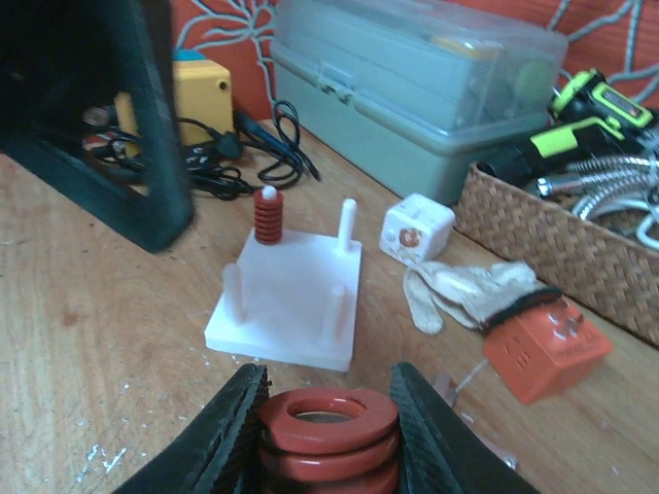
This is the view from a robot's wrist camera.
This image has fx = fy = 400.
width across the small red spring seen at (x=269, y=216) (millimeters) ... 27
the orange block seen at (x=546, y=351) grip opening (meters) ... 0.08
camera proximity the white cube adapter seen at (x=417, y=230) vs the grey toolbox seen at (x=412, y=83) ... white cube adapter
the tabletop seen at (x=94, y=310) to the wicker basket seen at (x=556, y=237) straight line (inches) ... 17
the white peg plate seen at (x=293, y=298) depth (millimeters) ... 363
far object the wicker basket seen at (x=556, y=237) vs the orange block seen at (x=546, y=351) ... wicker basket
